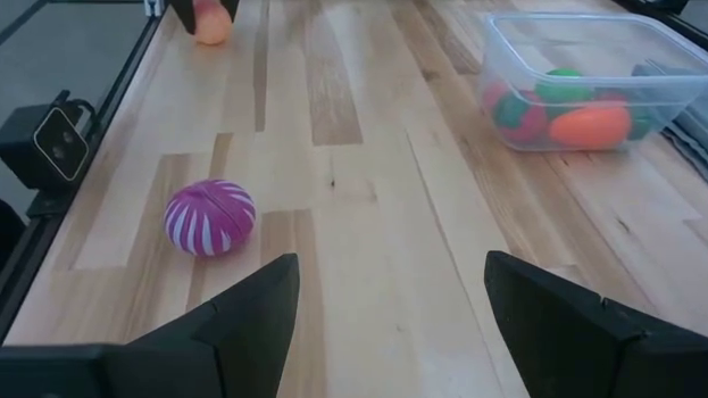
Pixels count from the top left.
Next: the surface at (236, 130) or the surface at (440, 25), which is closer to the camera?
The surface at (236, 130).
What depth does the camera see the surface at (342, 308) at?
About 231 mm.
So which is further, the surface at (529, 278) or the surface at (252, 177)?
The surface at (252, 177).
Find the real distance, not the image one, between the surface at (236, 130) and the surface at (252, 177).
About 67 mm.
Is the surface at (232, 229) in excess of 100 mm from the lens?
Yes.
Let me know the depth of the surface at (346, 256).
About 257 mm.
